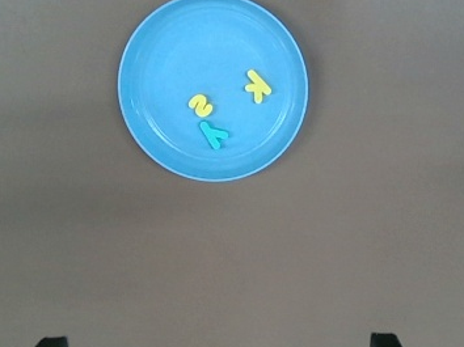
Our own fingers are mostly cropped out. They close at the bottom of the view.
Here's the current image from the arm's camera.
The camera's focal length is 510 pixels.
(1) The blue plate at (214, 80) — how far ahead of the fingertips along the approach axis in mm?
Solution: 391
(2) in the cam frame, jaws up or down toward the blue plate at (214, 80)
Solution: up
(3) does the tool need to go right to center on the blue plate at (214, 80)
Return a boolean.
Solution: False
